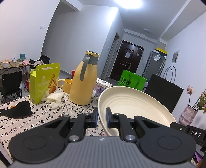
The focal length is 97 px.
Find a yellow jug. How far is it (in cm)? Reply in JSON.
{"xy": [83, 82], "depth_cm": 53.7}
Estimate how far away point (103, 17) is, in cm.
262.4
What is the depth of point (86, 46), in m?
2.999
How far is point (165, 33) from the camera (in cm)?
243.5
